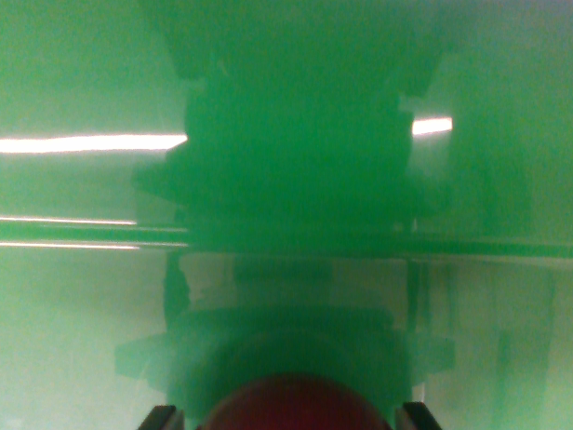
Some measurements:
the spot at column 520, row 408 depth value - 15.6 centimeters
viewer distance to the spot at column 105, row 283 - 15.6 centimeters
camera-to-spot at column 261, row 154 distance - 15.6 centimeters
